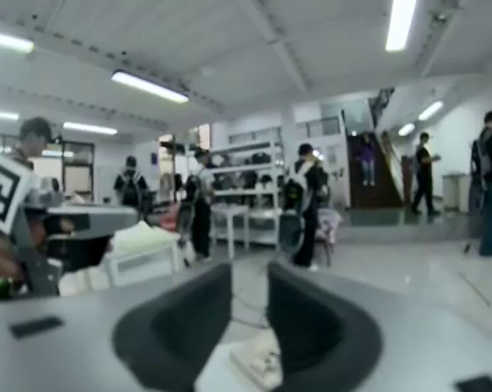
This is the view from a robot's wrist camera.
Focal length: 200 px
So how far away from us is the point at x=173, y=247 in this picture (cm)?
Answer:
About 150.7 cm
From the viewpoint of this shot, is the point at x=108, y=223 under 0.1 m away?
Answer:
No
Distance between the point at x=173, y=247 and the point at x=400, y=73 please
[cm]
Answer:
About 400.0 cm
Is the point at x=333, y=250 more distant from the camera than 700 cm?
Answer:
No
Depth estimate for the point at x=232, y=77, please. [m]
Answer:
About 2.940 m
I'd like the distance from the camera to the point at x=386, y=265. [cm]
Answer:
About 218.3 cm
